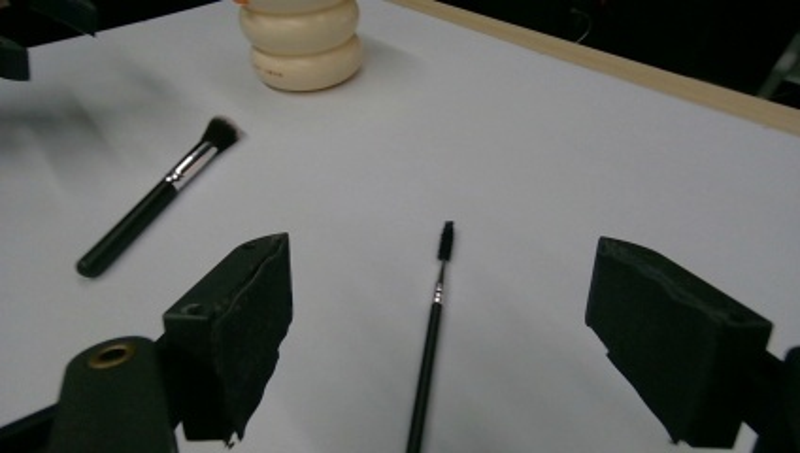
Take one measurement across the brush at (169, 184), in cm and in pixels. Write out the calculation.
True size ≈ 14.4 cm
Endpoints: (81, 273), (231, 122)
Size in the image = sqrt((231 - 81)^2 + (273 - 122)^2) = 213 px
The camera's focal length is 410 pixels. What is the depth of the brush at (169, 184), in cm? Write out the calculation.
Distance = focal length * true size / size in the image = 410 * 14.4 / 213 = 27.7 cm
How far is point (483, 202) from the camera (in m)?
0.257
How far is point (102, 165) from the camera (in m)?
0.301
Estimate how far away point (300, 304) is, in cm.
21.1
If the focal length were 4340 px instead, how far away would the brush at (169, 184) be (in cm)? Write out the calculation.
Distance = focal length * true size / size in the image = 4340 * 14.4 / 213 = 293.4 cm
